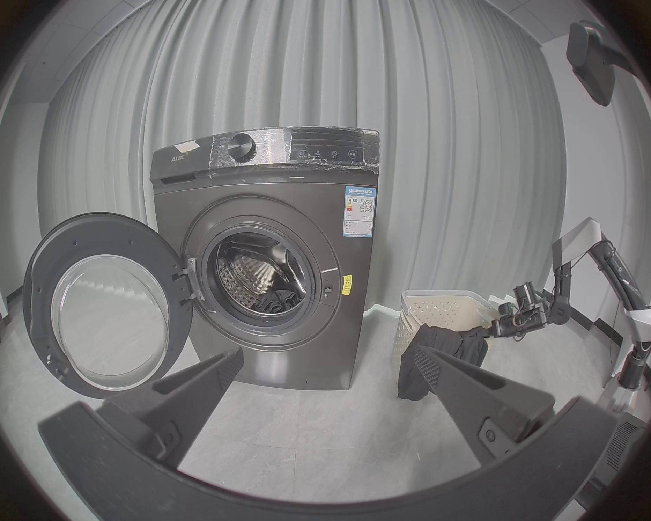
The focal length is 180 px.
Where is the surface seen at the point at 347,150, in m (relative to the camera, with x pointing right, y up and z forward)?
(0.046, 0.232, 0.346)

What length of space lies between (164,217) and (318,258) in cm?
45.0

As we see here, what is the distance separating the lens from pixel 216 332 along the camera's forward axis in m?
0.519

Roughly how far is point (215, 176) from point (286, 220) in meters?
0.202

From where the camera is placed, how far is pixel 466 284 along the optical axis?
111.9 centimetres

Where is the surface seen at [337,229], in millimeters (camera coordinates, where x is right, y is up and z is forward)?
(27, 71, 409)

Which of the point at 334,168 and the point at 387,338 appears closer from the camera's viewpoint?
the point at 334,168

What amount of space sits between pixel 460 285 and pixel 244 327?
1.373 meters

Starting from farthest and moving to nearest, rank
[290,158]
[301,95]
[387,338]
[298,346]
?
[387,338], [301,95], [298,346], [290,158]

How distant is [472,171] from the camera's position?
848 mm

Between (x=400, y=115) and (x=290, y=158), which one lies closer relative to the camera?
(x=290, y=158)

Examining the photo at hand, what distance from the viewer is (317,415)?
1.746 feet

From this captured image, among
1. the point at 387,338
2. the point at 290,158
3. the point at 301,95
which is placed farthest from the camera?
the point at 387,338

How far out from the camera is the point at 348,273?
448mm

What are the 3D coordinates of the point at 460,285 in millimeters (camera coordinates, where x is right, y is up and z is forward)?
(979, -183, 1132)

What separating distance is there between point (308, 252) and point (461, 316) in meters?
0.779

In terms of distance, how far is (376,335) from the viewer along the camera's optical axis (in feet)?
3.116

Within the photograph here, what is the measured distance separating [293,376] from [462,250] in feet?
3.878

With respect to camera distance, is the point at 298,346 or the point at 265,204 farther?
the point at 298,346

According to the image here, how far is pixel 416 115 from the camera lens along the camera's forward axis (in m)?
0.757

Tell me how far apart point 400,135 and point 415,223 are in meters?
0.504

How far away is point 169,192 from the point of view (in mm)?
375

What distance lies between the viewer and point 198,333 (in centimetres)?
52.8
